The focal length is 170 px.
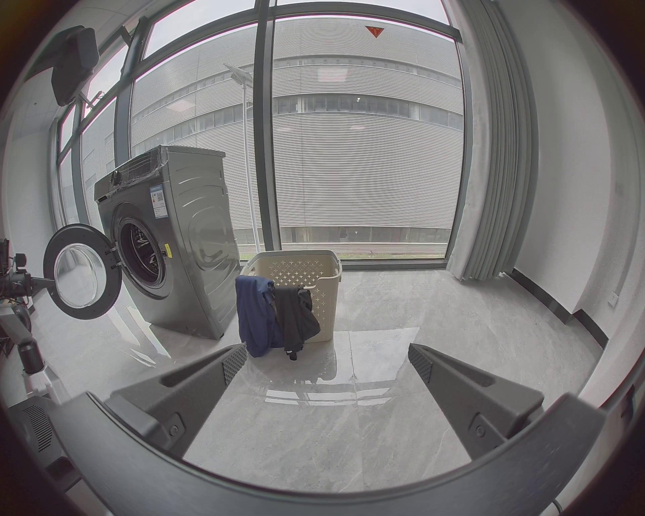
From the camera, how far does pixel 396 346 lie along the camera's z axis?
69.3cm

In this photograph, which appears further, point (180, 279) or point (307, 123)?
point (307, 123)

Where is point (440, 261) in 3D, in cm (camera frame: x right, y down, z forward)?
(101.6, 3.5, 133.3)

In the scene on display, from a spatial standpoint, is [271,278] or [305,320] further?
[271,278]

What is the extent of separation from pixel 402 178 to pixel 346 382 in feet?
4.148

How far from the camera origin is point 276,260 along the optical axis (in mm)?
805

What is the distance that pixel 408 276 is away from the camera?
123.0 centimetres

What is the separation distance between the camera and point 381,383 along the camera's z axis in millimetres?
544

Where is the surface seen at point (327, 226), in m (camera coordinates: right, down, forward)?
(0.032, -0.224, 1.283)

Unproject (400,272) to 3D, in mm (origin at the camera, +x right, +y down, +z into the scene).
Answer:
(609, 120, 1289)

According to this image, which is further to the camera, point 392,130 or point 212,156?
point 392,130

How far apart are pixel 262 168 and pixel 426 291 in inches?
51.44

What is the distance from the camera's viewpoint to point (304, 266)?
2.699 feet

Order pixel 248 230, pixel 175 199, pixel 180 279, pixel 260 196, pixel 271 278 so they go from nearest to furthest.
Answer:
pixel 175 199, pixel 180 279, pixel 271 278, pixel 260 196, pixel 248 230

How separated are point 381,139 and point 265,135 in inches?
29.45

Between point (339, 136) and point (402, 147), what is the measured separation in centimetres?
44.4

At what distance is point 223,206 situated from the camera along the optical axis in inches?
29.67

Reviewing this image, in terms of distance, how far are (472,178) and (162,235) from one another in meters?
1.661

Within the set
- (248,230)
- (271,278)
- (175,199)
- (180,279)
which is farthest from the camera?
(248,230)

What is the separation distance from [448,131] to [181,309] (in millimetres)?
1970

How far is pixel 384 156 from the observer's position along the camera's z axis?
1057mm

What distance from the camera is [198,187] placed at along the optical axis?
0.567 metres

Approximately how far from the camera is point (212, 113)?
872 mm
